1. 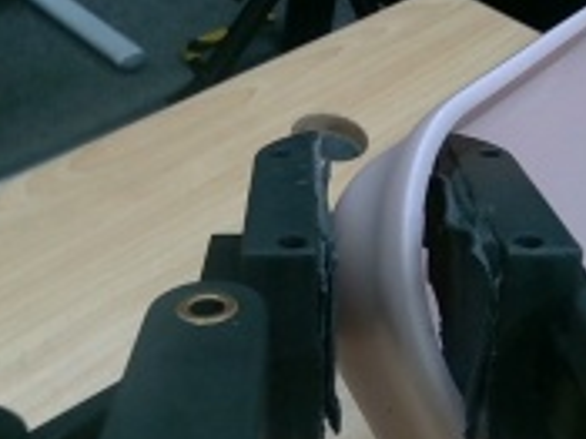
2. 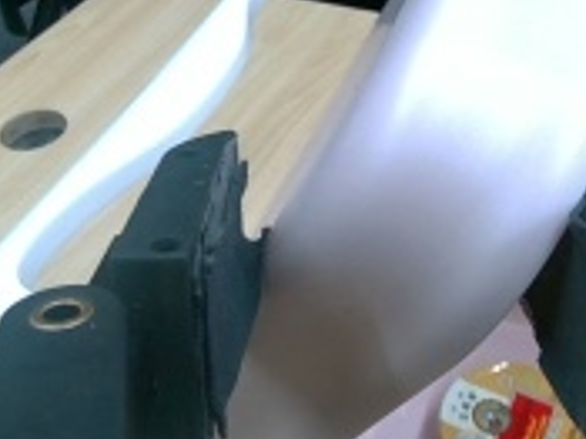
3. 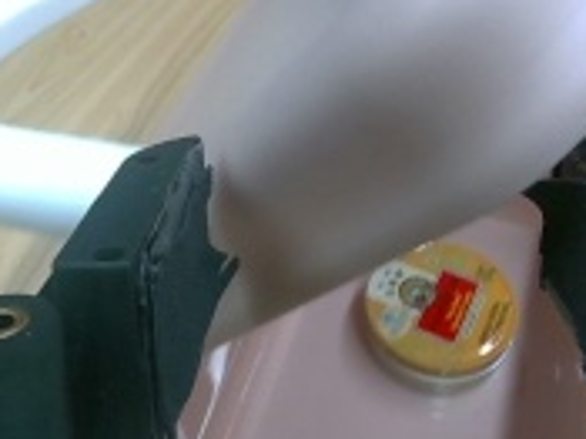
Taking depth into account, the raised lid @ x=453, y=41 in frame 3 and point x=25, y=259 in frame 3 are 0.34 metres apart.
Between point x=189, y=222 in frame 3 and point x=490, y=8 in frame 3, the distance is 0.05 metres.
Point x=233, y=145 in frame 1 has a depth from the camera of 0.44 metres.
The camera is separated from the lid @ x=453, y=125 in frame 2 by 0.09 metres.
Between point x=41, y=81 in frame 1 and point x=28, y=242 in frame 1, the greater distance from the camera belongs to point x=41, y=81 in frame 1.
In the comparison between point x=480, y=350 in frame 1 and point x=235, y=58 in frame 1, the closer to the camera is point x=480, y=350 in frame 1.
